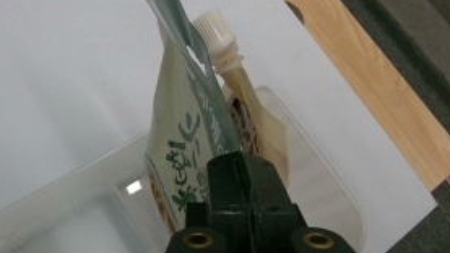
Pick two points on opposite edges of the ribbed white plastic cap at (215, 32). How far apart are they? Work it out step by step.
Real span ~ 1.8 cm
Edge pixels: (205, 13), (223, 48)
Span in pixels = sqrt((223 - 205)**2 + (48 - 13)**2) = 39 px
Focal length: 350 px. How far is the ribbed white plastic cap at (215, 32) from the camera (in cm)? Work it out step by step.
Depth = focal length * real span / span in pixels = 350 * 1.8 / 39 = 16.2 cm
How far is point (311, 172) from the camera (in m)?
0.261
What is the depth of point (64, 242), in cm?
26.3
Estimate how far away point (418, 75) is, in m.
1.226
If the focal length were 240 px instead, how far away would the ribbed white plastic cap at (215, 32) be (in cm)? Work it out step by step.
Depth = focal length * real span / span in pixels = 240 * 1.8 / 39 = 11.1 cm
